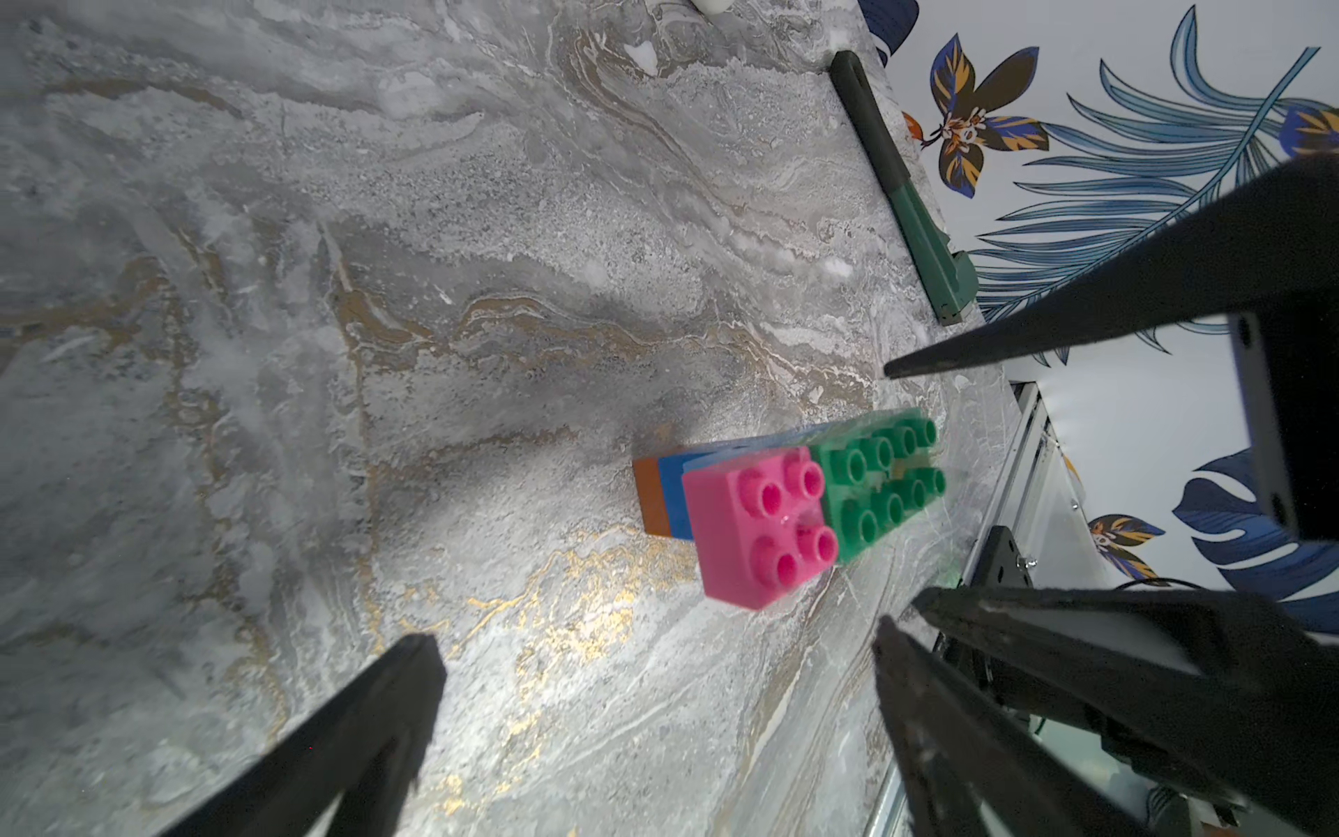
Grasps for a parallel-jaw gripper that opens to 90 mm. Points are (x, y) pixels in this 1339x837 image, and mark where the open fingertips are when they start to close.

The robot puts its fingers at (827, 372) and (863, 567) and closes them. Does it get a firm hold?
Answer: Yes

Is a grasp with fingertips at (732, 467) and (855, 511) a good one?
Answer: No

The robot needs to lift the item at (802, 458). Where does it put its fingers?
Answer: [[786, 392], [814, 595]]

